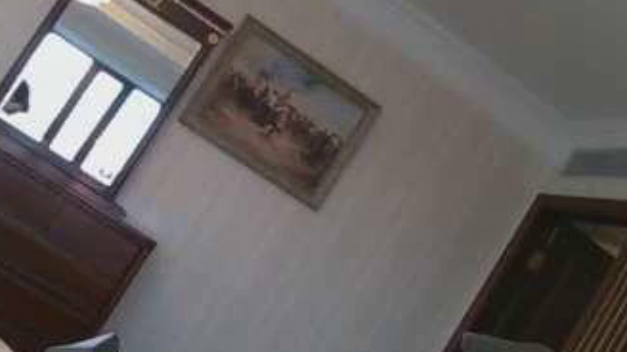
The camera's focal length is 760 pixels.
Q: Can I get the width of the framed painting near [272, 108] (m)? Leave out the unit.
A: 0.78
